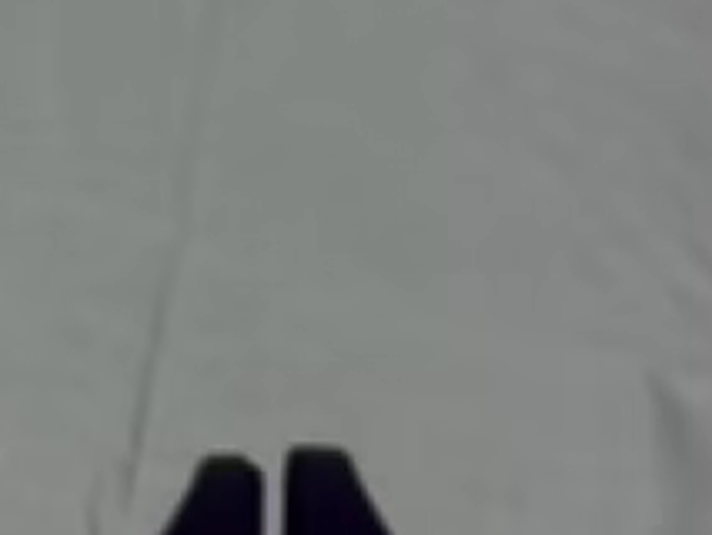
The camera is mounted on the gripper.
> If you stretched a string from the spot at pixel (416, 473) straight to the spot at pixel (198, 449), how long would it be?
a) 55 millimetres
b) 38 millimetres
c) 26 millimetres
a
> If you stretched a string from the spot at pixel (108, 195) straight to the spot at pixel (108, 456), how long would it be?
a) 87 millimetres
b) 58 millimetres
a
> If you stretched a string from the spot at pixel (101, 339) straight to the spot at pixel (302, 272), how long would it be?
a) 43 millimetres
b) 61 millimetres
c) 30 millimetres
b
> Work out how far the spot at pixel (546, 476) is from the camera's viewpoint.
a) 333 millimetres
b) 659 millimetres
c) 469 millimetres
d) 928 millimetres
a
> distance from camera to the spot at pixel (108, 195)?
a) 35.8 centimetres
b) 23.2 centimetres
a
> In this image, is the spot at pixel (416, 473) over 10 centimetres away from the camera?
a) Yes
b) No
a
